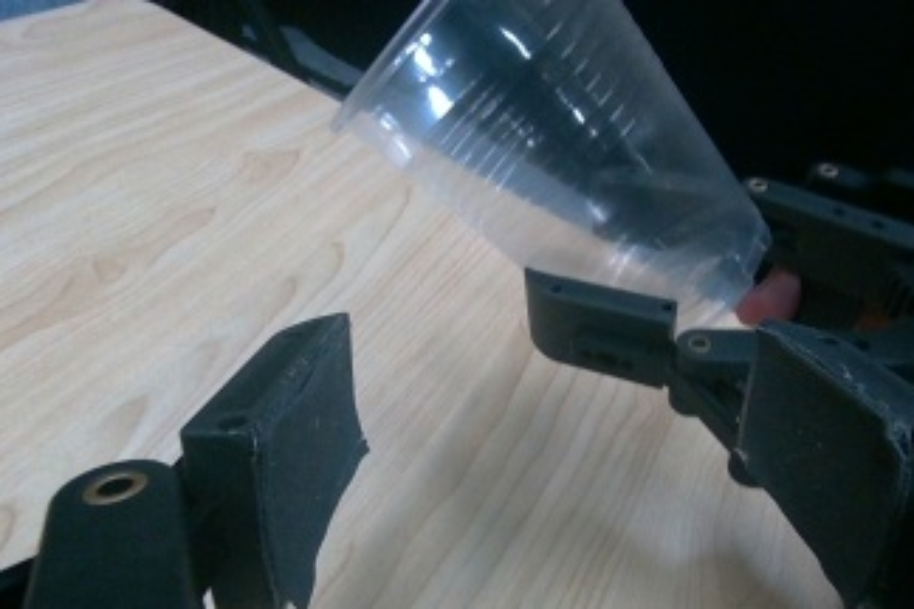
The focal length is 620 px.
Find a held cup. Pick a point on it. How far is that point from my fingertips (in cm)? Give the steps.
Where the fingertips would meet: at (545, 379), depth: about 11.4 cm
Held cup: at (559, 139), depth: about 13.0 cm
Forward = object depth - fingertip depth = 13.0 - 11.4 = 1.6 cm
Right of the fingertips: about 0.5 cm
Down from the fingertips: about -5.0 cm
Distance = sqrt(forward^2 + right^2 + down^2) = sqrt(1.6^2 + 0.5^2 + (-5.0)^2) = 5.3 cm
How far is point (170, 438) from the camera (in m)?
0.215
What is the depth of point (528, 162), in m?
0.133
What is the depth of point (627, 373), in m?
0.151
